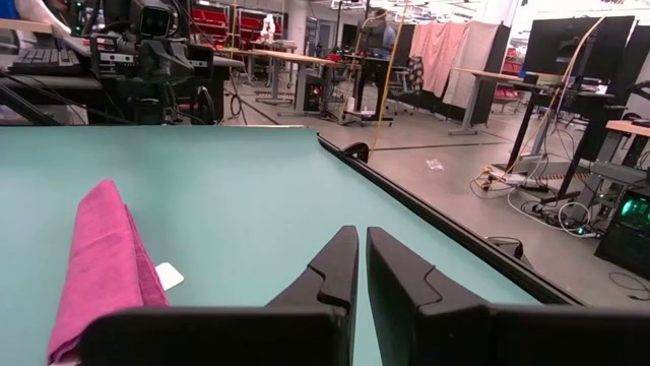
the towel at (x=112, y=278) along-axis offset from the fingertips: 13.4 centimetres
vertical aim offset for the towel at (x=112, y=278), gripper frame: 11.5 centimetres down
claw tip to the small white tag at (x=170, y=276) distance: 28.5 centimetres
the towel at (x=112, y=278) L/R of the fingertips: left
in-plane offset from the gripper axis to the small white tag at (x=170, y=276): 16.9 centimetres left; 14.5 centimetres down
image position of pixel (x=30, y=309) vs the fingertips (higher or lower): lower
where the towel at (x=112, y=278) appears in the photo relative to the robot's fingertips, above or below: below
